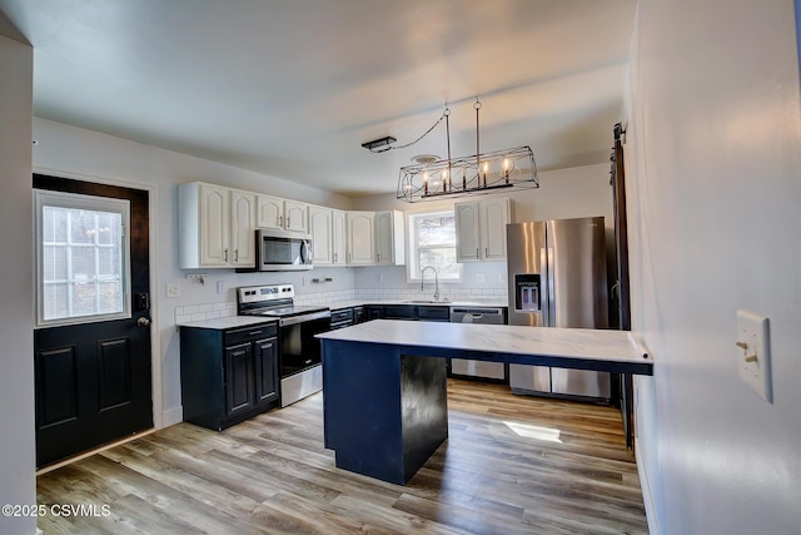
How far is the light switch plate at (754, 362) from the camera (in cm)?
58.4
